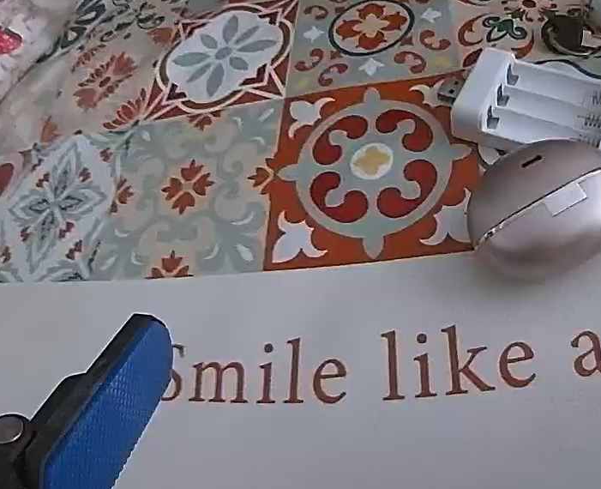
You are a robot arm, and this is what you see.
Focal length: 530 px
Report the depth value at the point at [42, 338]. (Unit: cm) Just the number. 24.1
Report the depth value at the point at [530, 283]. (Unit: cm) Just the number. 18.1
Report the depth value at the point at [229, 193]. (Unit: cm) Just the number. 24.8
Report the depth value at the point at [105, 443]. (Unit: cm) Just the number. 9.0
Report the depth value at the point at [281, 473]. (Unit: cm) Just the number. 17.7
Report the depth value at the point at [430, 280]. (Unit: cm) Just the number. 19.5
